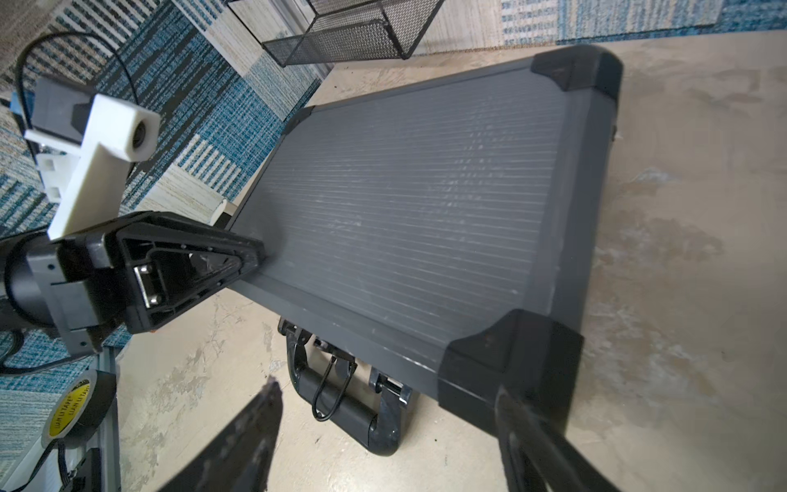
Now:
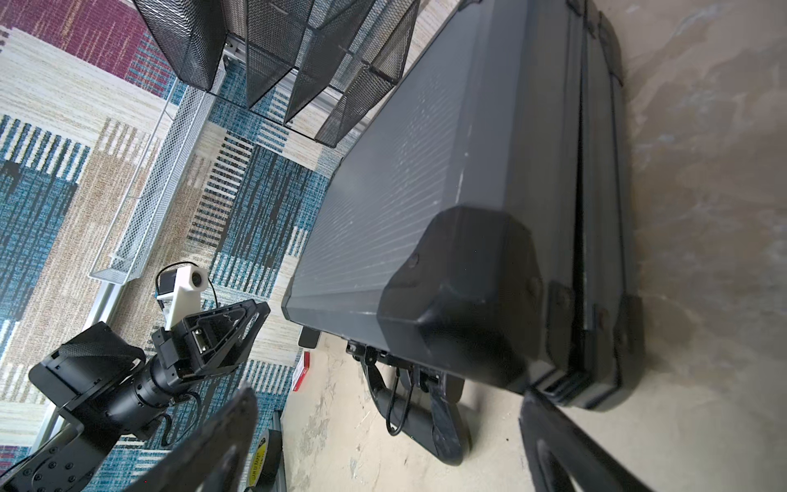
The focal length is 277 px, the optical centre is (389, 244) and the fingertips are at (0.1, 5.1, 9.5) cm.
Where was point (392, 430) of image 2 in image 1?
[318, 416]
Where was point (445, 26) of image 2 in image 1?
[508, 71]
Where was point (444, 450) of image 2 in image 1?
[379, 444]
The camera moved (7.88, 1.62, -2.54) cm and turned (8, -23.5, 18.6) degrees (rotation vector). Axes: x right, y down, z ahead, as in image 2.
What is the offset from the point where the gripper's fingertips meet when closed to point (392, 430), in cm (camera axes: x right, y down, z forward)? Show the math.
Same point in image 1: (318, 416)
Lens distortion: small
Without the rotation = (318, 416) rotated by (-8, 23.5, -18.6) degrees = (504, 476)
Parallax in x = 504 − 392 = 112 px
Pixels from centre = 504 − 389 = 115 px
Depth = (focal length × move right − pixels from centre × move ahead) ÷ parallax = (277 × 7.88 − 115 × (-2.54)) ÷ 112 = (2182.76 − (-292.1)) ÷ 112 = 2474.86 ÷ 112 = 22.1 cm
Right of the camera ≈ 0.2 cm
Down from the camera ≈ 13.9 cm
Offset = (right, down, depth) − fingertips = (0.2, 13.9, 22.1) − (0.1, 5.1, 9.5) = (0.1, 8.8, 12.6) cm
Is that point where the fingertips would close? no
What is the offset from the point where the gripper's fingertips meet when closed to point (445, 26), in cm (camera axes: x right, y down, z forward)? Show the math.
Same point in image 1: (508, 71)
Lens distortion: small
Without the rotation = (508, 71) rotated by (-8, 23.5, -18.6) degrees = (582, 34)
Parallax in x = 582 − 445 = 137 px
Pixels from centre = 582 − 389 = 193 px
Depth = (focal length × move right − pixels from centre × move ahead) ÷ parallax = (277 × 7.88 − 193 × (-2.54)) ÷ 137 = (2182.76 − (-490.22)) ÷ 137 = 2672.98 ÷ 137 = 19.5 cm
Right of the camera ≈ 4.0 cm
Down from the camera ≈ -14.3 cm
Offset = (right, down, depth) − fingertips = (4.0, -14.3, 19.5) − (0.1, 5.1, 9.5) = (3.9, -19.4, 10.0) cm
Is that point where the fingertips would close? no
